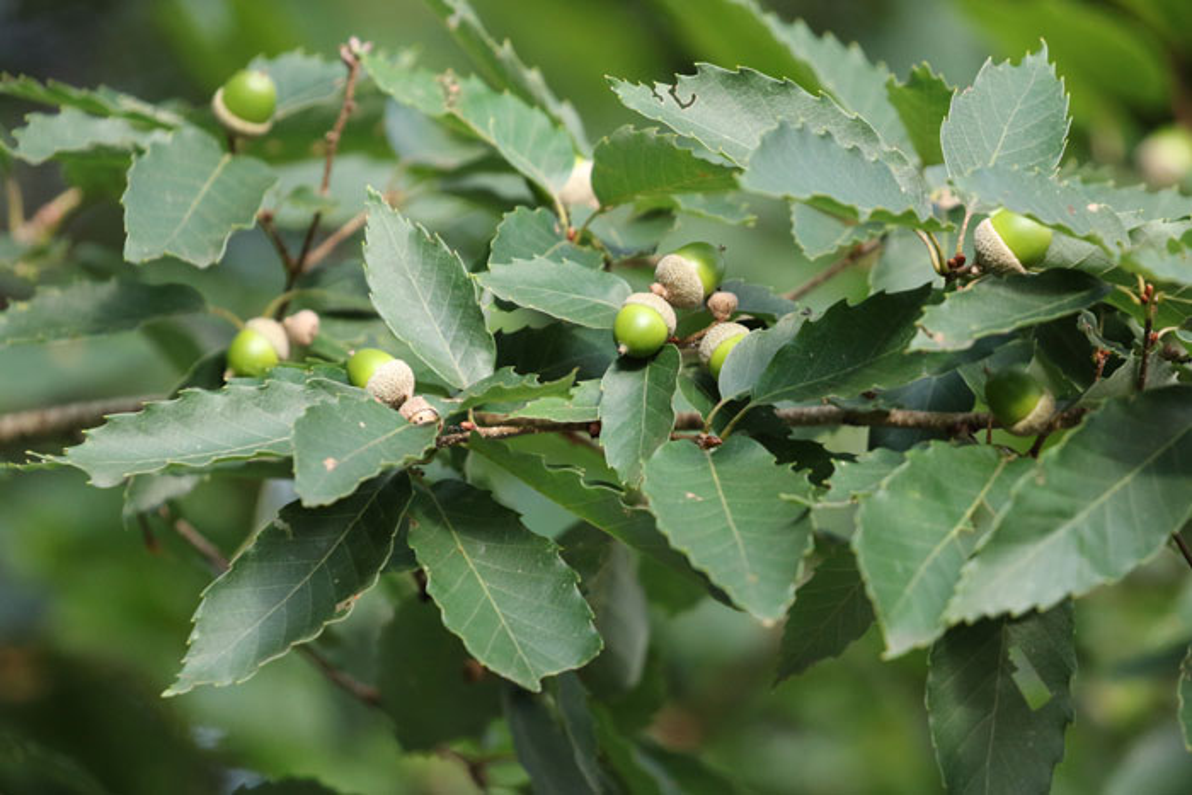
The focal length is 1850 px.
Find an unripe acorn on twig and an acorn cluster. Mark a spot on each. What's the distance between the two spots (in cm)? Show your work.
Unripe acorn on twig: pixel (688, 274), depth ~ 47.8 cm
Acorn cluster: pixel (681, 293), depth ~ 47.8 cm
Difference in the image plane ~ 0.5 cm
Depth difference = 47.8 - 47.8 = 0.0 cm
Straight-line distance = sqrt(difference in the image plane**2 + depth difference**2) = sqrt(0.5**2 + 0.0**2) = 0.5 cm
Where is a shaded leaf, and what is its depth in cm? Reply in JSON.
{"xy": [198, 429], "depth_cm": 44.1}
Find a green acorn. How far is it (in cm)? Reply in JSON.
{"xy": [1019, 402], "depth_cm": 43.2}
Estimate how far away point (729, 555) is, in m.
0.40
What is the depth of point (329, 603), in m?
0.44
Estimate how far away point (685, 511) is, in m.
0.41
